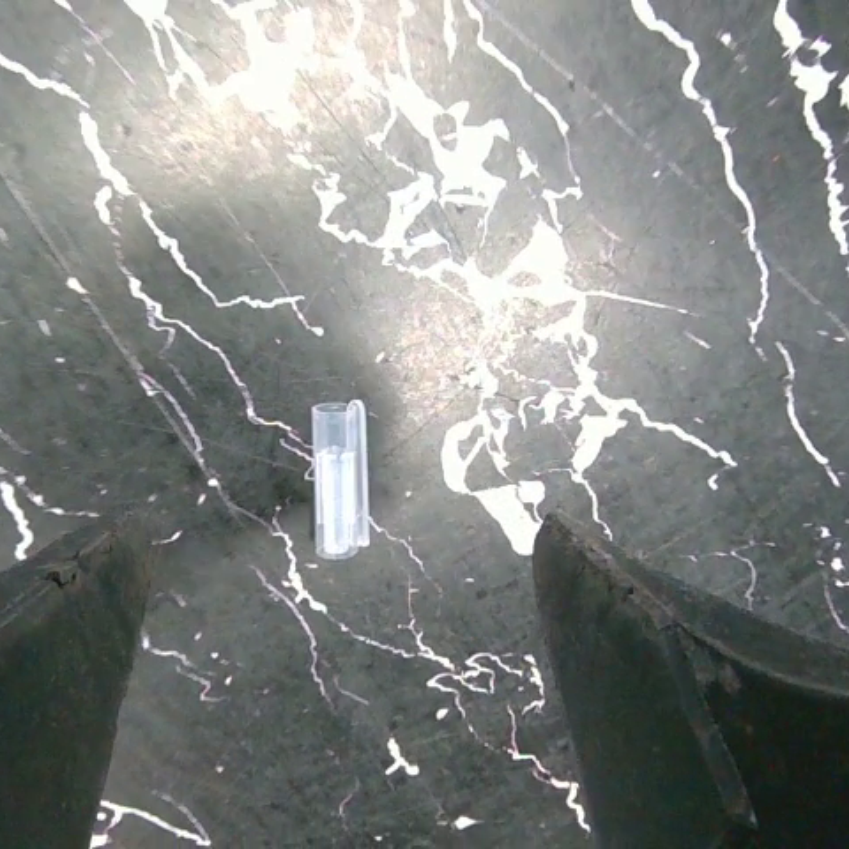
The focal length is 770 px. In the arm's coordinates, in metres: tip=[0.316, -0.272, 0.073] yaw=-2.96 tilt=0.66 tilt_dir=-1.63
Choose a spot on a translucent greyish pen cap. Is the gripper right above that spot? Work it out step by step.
Translucent greyish pen cap: at (340, 469)
Spot straight below the gripper: (303, 449)
Gap right in the image ≈ 0.010 m
Gap up in the image ≈ -0.006 m
Image right, in the arm's axes = (cos(yaw), sin(yaw)) = (cos(-2.96), sin(-2.96)) = (-0.984, -0.181)
Image up, in the arm's axes = (-sin(yaw), cos(yaw)) = (0.181, -0.984)
Move = gap right * image right + gap up * image up = 0.010 * (-0.984, -0.181) + (-0.006) * (0.181, -0.984) = (-0.011, 0.004) m
Target = tip + move = (0.316, -0.272) + (-0.011, 0.004) = (0.305, -0.268) m
Distance to move = sqrt((-0.011)^2 + 0.004^2) = 0.012 m
Lined up (within 0.02 m)? 0.012 < 0.02, so yes
